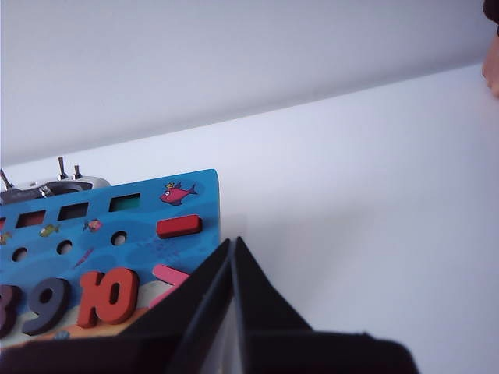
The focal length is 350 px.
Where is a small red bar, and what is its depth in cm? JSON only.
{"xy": [185, 225], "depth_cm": 26.0}
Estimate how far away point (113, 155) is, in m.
0.56
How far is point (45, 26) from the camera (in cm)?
47.0
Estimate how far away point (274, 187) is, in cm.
38.4
